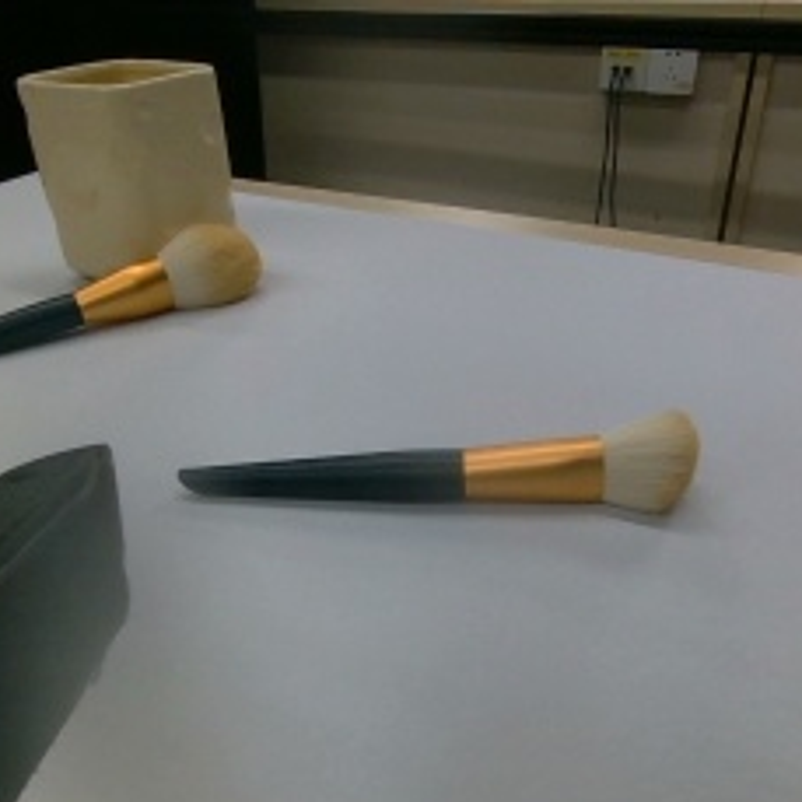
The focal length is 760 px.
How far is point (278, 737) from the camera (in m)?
0.183
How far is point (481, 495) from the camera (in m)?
0.252
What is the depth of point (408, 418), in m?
0.304
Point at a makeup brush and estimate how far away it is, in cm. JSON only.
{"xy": [204, 271], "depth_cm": 39.1}
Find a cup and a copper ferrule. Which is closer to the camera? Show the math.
Cup: at (127, 134), depth ≈ 37.1 cm
Copper ferrule: at (544, 471), depth ≈ 24.9 cm
Comparison: 24.9 < 37.1
Closer: copper ferrule
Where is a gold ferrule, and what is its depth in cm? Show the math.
Position in the image: (127, 295)
Edge pixels: (77, 306), (165, 284)
Size in the image = √((165 − 77)² + (306 − 284)²) = 91 px
Real size ≈ 4.3 cm
Distance from the camera = focal length × real size / size in the image = 760 × 4.3 / 91 = 35.9 cm
